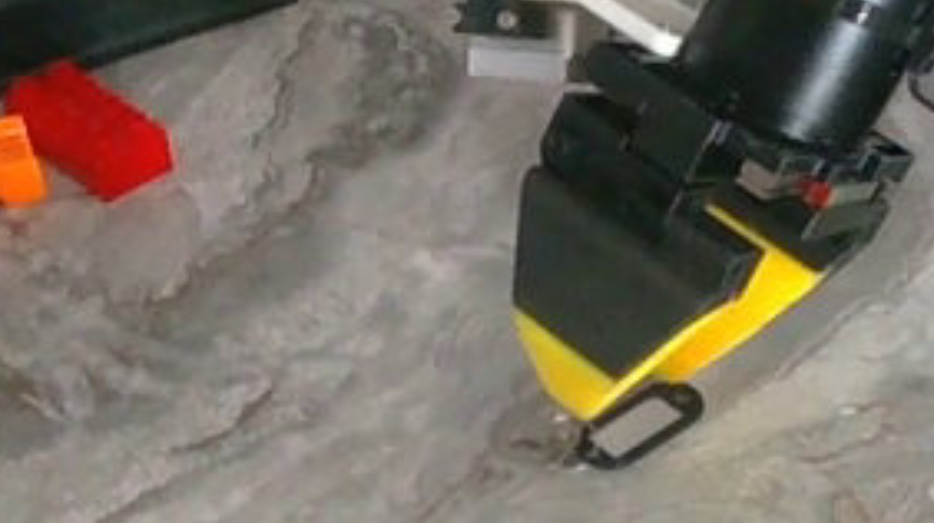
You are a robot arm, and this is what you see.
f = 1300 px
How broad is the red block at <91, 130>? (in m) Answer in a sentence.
The breadth of the red block at <91, 130> is about 0.036 metres.
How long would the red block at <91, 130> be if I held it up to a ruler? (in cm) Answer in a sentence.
At its longest, the red block at <91, 130> measures roughly 6.7 centimetres.
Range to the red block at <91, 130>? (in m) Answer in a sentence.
The depth of the red block at <91, 130> is 0.487 metres.
